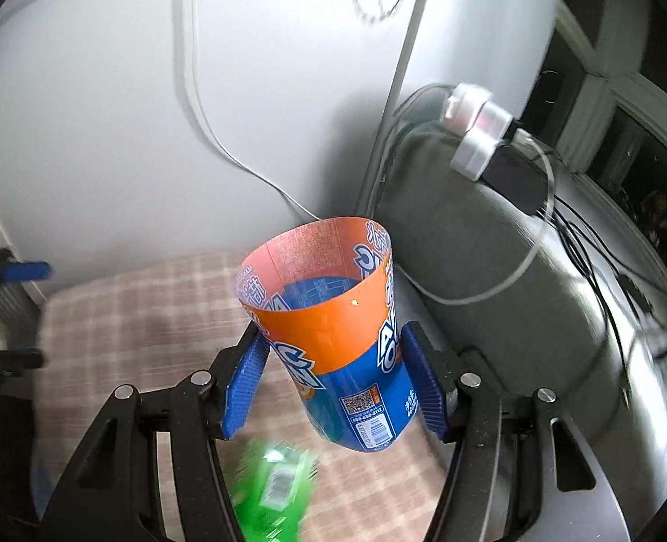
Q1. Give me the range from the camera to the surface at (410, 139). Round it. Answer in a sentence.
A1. From the lens, the surface at (410, 139) is about 30 centimetres away.

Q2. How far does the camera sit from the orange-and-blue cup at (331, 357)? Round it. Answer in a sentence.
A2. As far as I can tell, the orange-and-blue cup at (331, 357) is 10 centimetres from the camera.

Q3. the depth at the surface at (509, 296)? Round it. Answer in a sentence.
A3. The photo places the surface at (509, 296) at a depth of 20 centimetres.

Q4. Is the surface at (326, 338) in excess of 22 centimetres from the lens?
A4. No.

